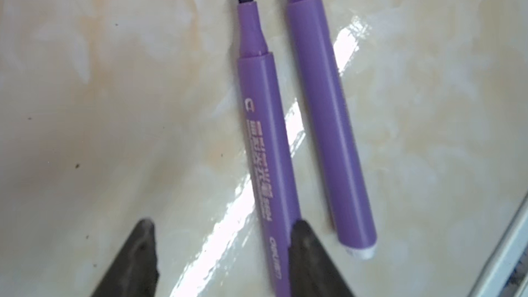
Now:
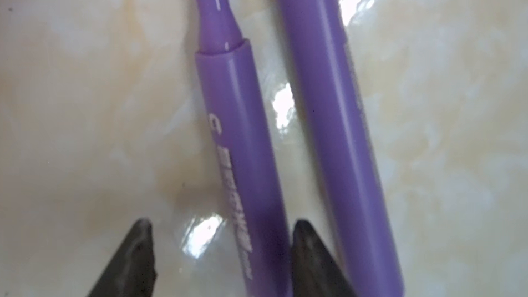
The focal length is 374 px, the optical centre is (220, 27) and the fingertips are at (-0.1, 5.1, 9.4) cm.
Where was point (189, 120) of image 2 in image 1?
[229, 107]
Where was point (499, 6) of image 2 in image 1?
[431, 41]
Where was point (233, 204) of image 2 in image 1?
[259, 163]
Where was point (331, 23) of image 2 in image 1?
[325, 44]
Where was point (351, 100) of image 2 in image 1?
[339, 94]
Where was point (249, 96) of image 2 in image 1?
[274, 87]
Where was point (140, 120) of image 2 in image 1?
[195, 106]
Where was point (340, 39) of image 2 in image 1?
[331, 55]
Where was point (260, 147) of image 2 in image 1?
[278, 126]
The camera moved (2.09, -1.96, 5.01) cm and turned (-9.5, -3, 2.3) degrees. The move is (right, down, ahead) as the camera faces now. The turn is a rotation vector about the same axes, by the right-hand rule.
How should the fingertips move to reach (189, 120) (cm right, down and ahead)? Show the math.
In image 1: (229, 107)
Lens distortion: small
Corrected for the turn = (229, 107) rotated by (9.5, 3, -2.3) degrees = (250, 43)
Parallax in y = 43 - 120 = -77 px
Pixels from centre = 43 - 27 = 16 px
Depth = (focal length × move down - pixels from centre × move ahead) / parallax = (374 × (-1.96) - 16 × 5.01) / (-77) = (-733.04 - 80.16) / (-77) = -813.2 / (-77) = 10.6 cm
Right of the camera = (x - centre x) × depth / focal length = (189 - 220) × 10.6 / 374 = -0.9 cm
Down from the camera = (y - centre y) × depth / focal length = (120 - 27) × 10.6 / 374 = 2.6 cm
From the fingertips = (right, down, depth) - fingertips = (-0.9, 2.6, 10.6) - (-0.1, 5.1, 9.4) = (-0.8, -2.5, 1.2) cm
Between the fingers? no
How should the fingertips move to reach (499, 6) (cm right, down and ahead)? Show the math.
In image 1: (431, 41)
Lens distortion: small
Corrected for the turn = (431, 41) rotated by (9.5, 3, -2.3) degrees = (459, -31)
Parallax in x = 459 - 499 = -40 px
Pixels from centre = 459 - 220 = 239 px
Depth = (focal length × move right - pixels from centre × move ahead) / parallax = (374 × 2.09 - 239 × 5.01) / (-40) = (781.66 - 1197.39) / (-40) = -415.73 / (-40) = 10.4 cm
Right of the camera = (x - centre x) × depth / focal length = (499 - 220) × 10.4 / 374 = 7.8 cm
Down from the camera = (y - centre y) × depth / focal length = (6 - 27) × 10.4 / 374 = -0.6 cm
From the fingertips = (right, down, depth) - fingertips = (7.8, -0.6, 10.4) - (-0.1, 5.1, 9.4) = (7.9, -5.7, 1.0) cm
Between the fingers? no
